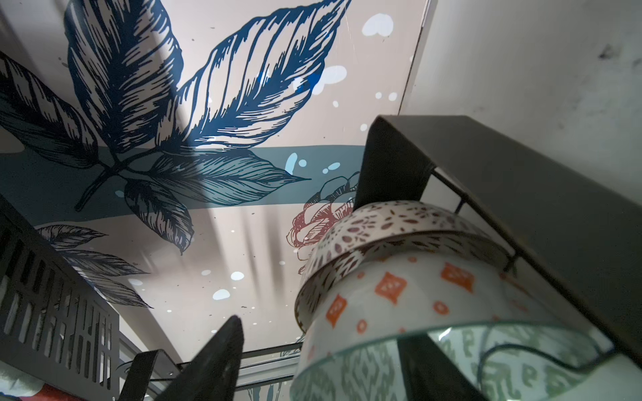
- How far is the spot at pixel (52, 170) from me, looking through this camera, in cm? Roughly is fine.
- 24 cm
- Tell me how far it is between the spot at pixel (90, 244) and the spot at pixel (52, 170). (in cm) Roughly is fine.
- 11 cm
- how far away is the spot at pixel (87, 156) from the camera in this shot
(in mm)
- 238 mm
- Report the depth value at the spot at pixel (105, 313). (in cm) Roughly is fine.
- 30 cm
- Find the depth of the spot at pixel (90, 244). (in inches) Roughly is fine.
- 12 in
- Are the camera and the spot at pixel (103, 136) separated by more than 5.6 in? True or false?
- True
